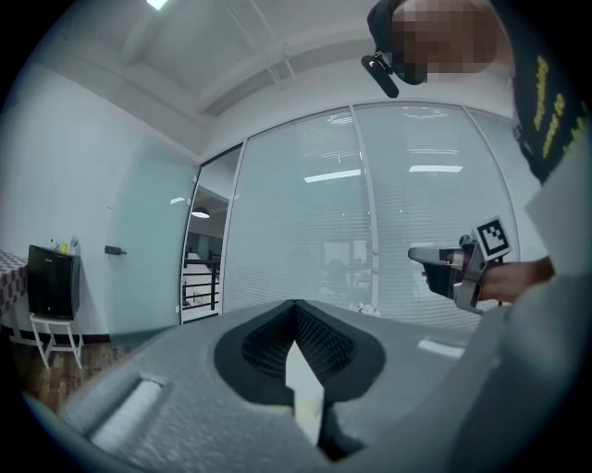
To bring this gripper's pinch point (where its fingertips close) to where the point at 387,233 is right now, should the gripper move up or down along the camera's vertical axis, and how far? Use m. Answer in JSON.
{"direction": "up", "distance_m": 0.061}

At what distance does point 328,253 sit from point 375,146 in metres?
0.783

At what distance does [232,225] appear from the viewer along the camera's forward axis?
1116 mm

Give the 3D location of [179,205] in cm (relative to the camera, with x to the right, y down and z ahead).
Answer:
(-147.9, -37.3, 146.6)

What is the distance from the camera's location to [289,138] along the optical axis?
1.072 m

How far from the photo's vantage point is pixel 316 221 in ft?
2.761

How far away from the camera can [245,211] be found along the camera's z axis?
3.568 ft

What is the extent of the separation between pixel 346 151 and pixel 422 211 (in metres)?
0.615

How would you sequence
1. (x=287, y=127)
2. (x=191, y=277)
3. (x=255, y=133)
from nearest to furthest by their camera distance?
1. (x=287, y=127)
2. (x=255, y=133)
3. (x=191, y=277)

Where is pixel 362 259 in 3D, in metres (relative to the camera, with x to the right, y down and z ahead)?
(0.355, 0.131, 0.702)

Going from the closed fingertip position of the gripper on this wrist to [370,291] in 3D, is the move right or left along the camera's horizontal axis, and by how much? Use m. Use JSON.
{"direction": "right", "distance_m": 0.382}

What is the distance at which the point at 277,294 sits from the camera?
2.798ft

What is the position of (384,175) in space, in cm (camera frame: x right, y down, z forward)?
(53.4, -35.6, 72.6)

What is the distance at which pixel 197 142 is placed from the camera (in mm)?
1661

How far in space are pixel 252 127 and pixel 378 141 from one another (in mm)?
1330

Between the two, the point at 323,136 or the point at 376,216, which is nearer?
the point at 376,216

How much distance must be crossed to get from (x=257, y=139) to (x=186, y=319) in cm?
266.7

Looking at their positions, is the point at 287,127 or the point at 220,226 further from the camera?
the point at 220,226

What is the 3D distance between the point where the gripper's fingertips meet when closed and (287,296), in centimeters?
78.9

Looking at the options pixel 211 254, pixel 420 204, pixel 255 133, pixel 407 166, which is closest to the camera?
pixel 420 204

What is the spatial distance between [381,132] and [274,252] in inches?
44.91

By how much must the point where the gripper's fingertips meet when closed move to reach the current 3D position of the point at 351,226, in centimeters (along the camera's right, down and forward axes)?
(30.8, -9.8, 64.4)

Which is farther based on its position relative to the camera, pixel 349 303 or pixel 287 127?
pixel 287 127

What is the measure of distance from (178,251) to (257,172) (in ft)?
4.611

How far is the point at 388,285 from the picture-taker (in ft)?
2.046

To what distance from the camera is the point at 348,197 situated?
793 mm

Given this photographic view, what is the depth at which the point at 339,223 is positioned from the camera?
78.8 centimetres
